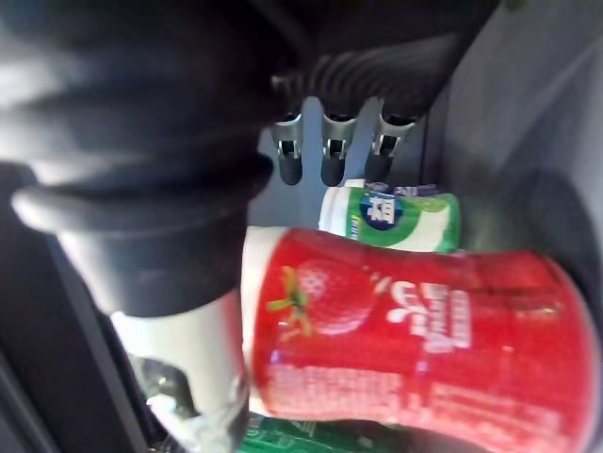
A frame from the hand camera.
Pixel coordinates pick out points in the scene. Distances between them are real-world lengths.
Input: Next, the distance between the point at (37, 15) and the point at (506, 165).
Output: About 156 mm
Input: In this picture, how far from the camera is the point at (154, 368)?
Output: About 66 mm
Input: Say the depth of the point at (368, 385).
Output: About 74 mm
